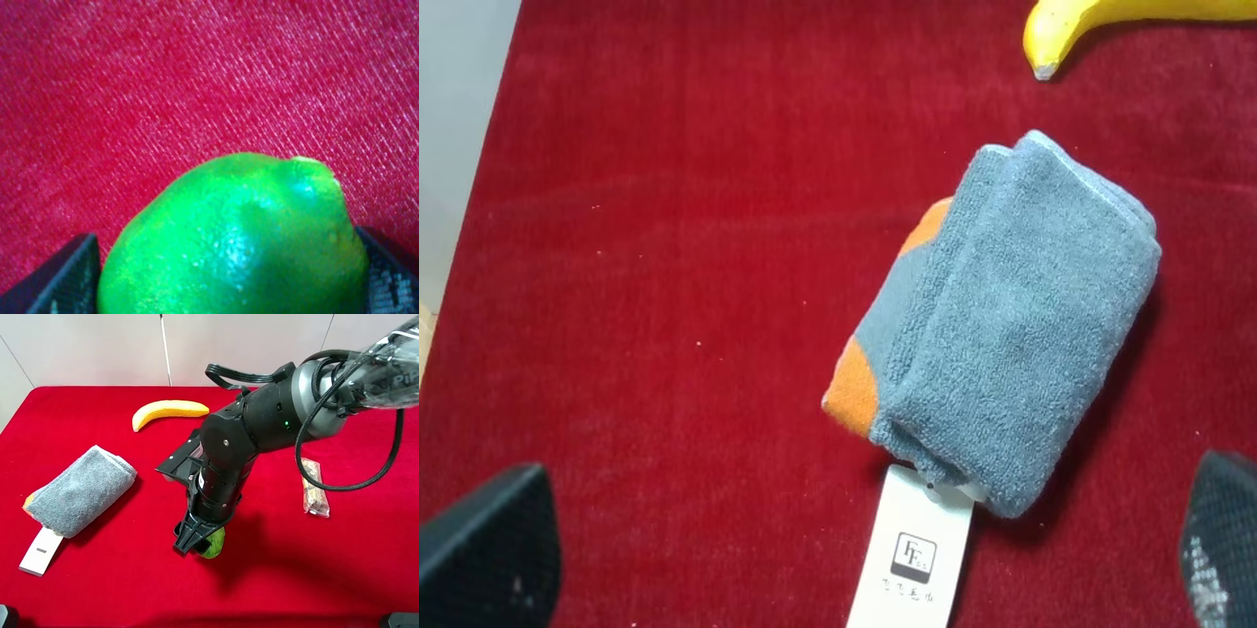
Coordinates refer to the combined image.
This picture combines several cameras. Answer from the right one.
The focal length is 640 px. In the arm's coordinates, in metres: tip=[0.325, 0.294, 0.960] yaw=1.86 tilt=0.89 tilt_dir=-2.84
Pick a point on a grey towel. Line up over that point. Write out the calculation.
Grey towel: pixel (1022, 315)
Going straight down, the gripper lands at: (846, 614)
Error right in the picture ≈ 0.080 m
Error up in the picture ≈ 0.118 m
Picture right, in the arm's axes = (cos(yaw), sin(yaw)) = (cos(1.86), sin(1.86)) = (-0.285, 0.958)
Picture up, in the arm's axes = (-sin(yaw), cos(yaw)) = (-0.958, -0.285)
Move = error right × picture right + error up × picture up = 0.080 × (-0.285, 0.958) + 0.118 × (-0.958, -0.285) = (-0.136, 0.043) m
Target = tip + move = (0.325, 0.294) + (-0.136, 0.043) = (0.189, 0.337) m
Distance to move = √((-0.136)² + 0.043²) = 0.143 m
Already lined up (within 0.02 m)? 0.143 ≥ 0.02, so no
